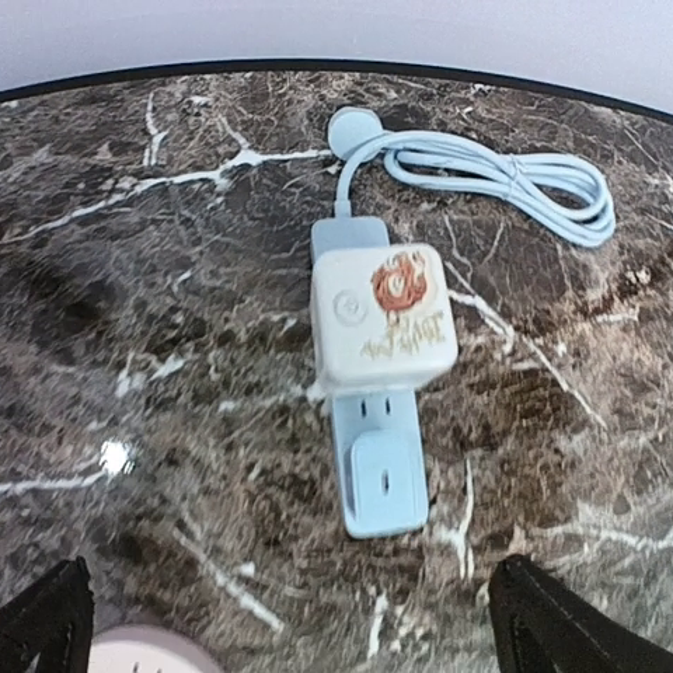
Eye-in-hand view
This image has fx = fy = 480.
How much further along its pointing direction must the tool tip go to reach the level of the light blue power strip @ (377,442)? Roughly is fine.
Around 13 cm to go.
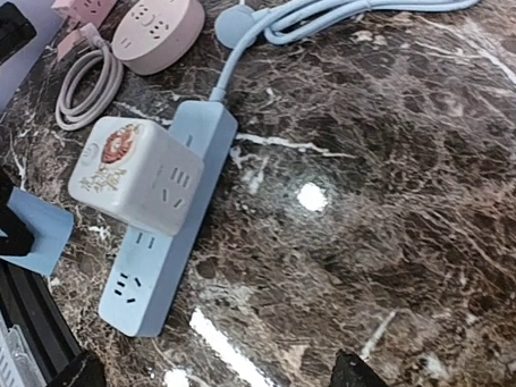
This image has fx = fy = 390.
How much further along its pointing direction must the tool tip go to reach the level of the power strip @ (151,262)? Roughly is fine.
Around 14 cm to go.
